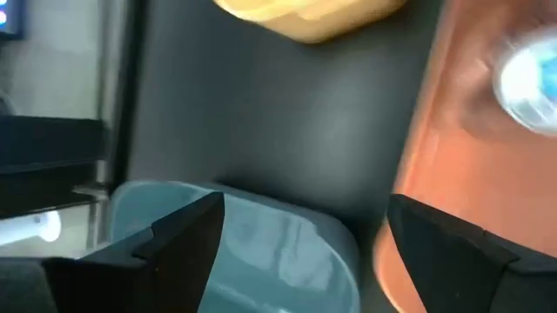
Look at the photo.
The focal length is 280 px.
camera range to the blue bin near <260, 252> ... 38 cm
the orange-red bin near <444, 130> / the blue bin near <260, 252> distance ... 27 cm
distant one of the point at <199, 287>, the orange-red bin near <444, 130> ... the orange-red bin near <444, 130>
far object the point at <57, 107> vs the point at <212, 131> ... the point at <57, 107>
depth to the point at <290, 285> ... 37 cm
distance from camera to the point at <231, 237> ... 40 cm
farther of the point at <401, 271> and the point at <321, 202> ... the point at <321, 202>
